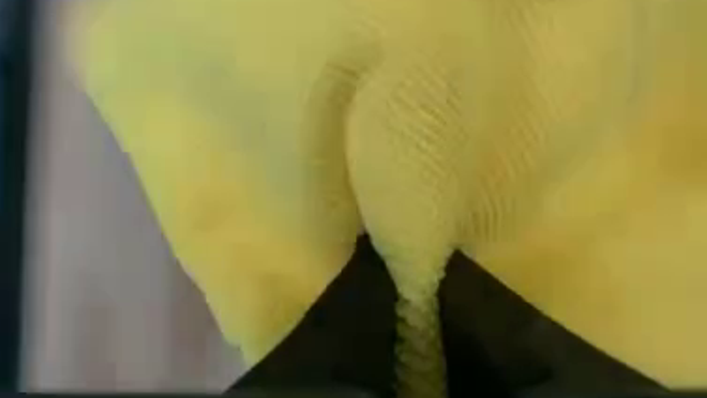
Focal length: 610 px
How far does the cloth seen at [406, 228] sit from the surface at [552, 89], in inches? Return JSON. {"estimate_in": 1.6}
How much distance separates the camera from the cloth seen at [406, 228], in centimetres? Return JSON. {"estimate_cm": 9.1}
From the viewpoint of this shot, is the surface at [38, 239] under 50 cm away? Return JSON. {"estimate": true}
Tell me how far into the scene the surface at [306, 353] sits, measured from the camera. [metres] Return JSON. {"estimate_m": 0.065}
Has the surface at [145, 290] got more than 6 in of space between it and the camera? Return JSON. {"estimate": true}
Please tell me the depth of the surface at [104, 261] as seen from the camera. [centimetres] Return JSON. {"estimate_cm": 20.9}
